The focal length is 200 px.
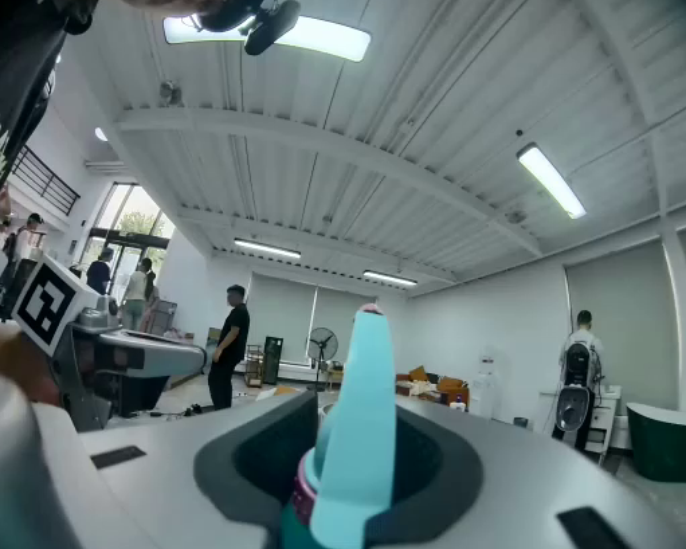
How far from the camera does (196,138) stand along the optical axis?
160.2 cm

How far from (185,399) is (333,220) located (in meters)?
3.34

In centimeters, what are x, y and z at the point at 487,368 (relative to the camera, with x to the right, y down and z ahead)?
(236.7, 148.2, 264.1)

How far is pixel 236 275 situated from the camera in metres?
4.69

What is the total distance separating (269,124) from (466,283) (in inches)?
166.79

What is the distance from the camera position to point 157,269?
13.842ft

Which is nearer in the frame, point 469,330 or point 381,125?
point 381,125

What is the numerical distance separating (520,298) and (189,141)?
4.89 metres

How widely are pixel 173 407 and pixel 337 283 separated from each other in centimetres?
425.7

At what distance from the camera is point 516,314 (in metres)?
2.65

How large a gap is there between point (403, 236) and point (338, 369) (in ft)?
11.16

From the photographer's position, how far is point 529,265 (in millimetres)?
2595

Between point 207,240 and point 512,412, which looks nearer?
point 512,412

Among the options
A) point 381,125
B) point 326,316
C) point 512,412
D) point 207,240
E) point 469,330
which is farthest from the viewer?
point 326,316

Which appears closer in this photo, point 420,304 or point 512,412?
point 512,412

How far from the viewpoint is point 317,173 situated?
2068 millimetres

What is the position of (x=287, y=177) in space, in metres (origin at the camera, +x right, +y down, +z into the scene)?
(-0.616, -1.097, 2.159)

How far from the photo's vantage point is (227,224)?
295.9cm

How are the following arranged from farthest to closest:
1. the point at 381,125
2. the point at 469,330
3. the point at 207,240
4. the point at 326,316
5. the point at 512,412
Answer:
1. the point at 326,316
2. the point at 207,240
3. the point at 469,330
4. the point at 512,412
5. the point at 381,125

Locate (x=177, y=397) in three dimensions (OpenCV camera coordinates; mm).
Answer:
(-2347, 1678, 2062)

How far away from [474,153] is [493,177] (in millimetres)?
381

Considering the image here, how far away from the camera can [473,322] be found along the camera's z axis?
3441 mm

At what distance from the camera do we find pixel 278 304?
4.82m
